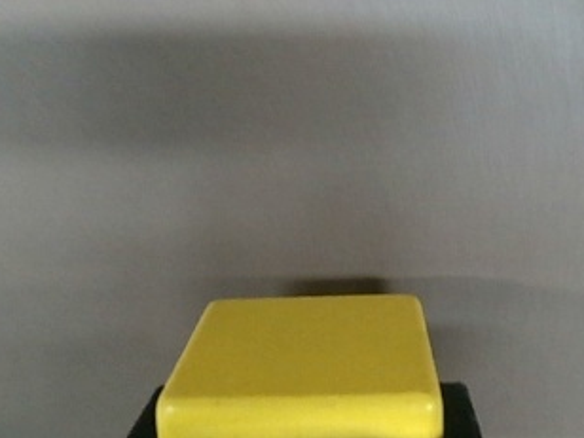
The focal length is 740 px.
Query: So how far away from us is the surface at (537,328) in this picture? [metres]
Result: 0.190
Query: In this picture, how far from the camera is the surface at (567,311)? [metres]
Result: 0.189
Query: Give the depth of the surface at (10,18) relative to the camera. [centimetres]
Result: 18.6
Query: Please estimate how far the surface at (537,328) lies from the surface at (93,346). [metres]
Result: 0.117
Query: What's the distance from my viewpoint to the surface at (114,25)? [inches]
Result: 7.2
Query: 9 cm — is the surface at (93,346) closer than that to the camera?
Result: No
